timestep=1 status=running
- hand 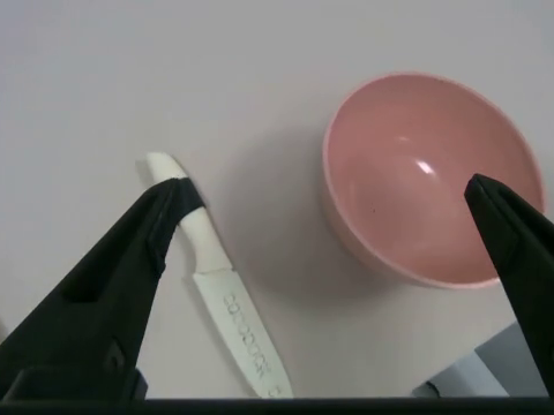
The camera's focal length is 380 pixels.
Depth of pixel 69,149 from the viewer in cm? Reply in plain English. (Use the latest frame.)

Maybe 29.8 centimeters.

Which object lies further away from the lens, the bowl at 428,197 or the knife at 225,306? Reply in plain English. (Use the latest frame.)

It's the bowl.

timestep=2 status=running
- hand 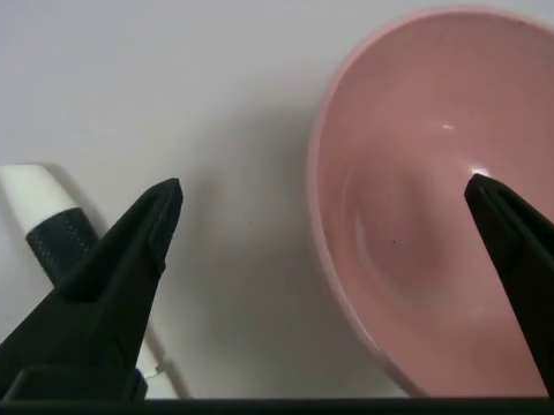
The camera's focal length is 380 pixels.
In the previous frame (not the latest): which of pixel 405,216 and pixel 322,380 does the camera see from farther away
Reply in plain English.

I'd go with pixel 405,216.

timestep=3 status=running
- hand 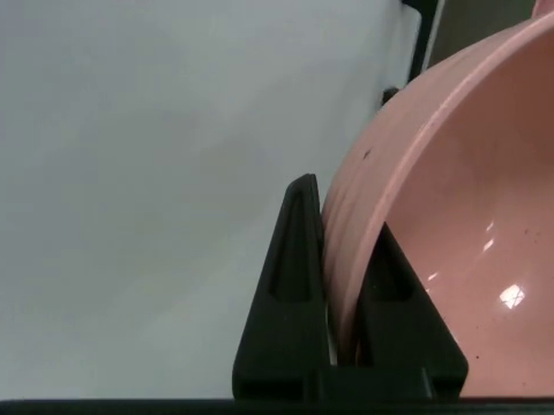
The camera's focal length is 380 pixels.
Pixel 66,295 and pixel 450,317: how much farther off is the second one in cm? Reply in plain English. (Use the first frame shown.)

The gap is 19.6 centimeters.

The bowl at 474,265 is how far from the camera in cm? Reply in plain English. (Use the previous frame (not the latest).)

18.4 centimeters from the camera.

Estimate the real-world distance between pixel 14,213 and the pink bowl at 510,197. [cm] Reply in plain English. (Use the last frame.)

They're about 23.3 centimeters apart.

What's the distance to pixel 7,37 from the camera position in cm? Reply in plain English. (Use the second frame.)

The depth is 20.7 centimeters.

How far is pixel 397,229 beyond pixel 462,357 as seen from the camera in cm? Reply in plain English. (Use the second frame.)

About 3.7 centimeters further away.

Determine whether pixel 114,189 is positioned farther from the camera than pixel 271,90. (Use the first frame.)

no

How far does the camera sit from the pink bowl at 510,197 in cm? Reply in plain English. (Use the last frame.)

I'd estimate 14.8 centimeters.

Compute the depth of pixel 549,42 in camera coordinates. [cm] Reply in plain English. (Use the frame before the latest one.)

Approximately 14.7 centimeters.

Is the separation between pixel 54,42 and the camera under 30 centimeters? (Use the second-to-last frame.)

yes

